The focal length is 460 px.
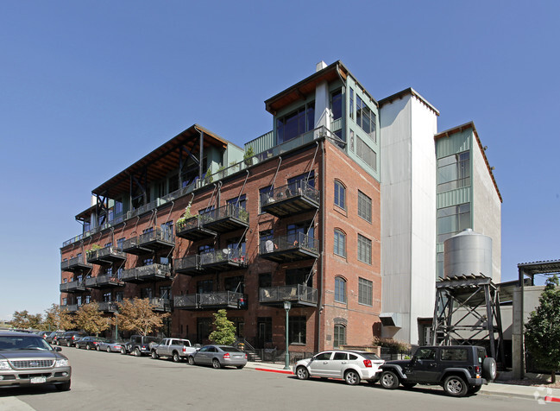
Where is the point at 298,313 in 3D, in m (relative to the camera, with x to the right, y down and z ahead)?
(1.25, 7.11, 29.98)

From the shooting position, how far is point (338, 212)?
1249 inches

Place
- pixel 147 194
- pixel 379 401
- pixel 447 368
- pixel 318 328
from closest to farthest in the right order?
pixel 379 401 → pixel 447 368 → pixel 318 328 → pixel 147 194

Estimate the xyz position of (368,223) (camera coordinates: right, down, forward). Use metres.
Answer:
(6.93, 1.39, 35.97)

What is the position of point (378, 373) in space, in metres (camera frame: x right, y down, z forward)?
(3.91, 6.68, 18.17)

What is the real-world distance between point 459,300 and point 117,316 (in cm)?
2845

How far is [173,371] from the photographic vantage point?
21109 millimetres

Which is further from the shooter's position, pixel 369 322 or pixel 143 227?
pixel 143 227

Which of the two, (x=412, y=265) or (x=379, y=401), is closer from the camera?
(x=379, y=401)

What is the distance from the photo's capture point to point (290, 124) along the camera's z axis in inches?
1521

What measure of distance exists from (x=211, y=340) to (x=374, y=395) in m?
19.5

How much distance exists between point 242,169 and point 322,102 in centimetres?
844

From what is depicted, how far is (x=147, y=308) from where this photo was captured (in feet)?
126

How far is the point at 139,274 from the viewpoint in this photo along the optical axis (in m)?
43.6

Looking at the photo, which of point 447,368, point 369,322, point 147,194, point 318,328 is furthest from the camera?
point 147,194

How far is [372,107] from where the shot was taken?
38.5m

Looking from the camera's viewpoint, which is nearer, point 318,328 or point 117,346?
point 318,328

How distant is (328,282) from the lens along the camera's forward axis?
2947 centimetres

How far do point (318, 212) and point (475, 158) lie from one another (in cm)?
1760

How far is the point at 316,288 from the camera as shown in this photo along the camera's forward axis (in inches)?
1151

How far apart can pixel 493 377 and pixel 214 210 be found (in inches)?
940

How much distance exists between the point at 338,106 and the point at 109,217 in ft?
135

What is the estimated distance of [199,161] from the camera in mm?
43594
